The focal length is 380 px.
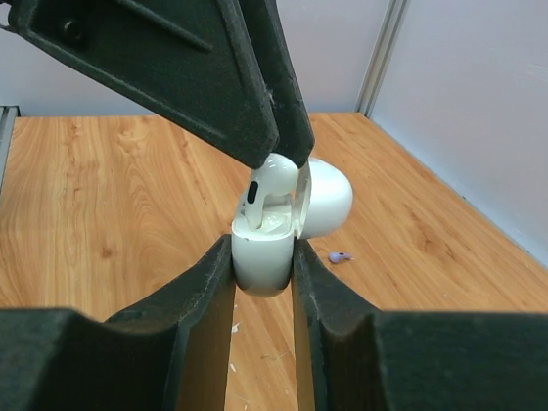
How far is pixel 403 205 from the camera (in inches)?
24.89

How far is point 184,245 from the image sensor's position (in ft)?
1.556

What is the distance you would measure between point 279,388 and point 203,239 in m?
0.208

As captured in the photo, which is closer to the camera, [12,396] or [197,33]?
[12,396]

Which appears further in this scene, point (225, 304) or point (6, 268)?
point (6, 268)

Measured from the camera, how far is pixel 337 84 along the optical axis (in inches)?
34.48

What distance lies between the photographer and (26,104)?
2.157 ft

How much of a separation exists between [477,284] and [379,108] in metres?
0.517

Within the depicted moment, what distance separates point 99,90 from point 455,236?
2.173 feet

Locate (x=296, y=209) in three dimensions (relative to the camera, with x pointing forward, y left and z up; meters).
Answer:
(0.128, -0.008, -0.001)

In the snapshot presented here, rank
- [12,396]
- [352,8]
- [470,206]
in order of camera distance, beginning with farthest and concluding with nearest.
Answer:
[352,8], [470,206], [12,396]

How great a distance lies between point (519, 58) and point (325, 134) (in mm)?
359

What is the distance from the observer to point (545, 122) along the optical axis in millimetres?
567

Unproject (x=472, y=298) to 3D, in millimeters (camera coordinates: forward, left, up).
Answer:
(488, -257, -121)

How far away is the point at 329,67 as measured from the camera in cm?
84.0

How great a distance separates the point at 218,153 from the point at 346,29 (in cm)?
40.8

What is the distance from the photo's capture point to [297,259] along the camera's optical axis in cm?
11.8

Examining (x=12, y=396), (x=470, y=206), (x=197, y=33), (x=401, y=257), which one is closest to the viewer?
(x=12, y=396)

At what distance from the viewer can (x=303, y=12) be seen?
0.740 metres

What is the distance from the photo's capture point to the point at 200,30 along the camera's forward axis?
0.359 feet

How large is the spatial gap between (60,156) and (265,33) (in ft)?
1.782

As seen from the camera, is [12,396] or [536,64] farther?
[536,64]

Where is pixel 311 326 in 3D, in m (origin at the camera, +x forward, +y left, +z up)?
(0.069, -0.007, -0.022)
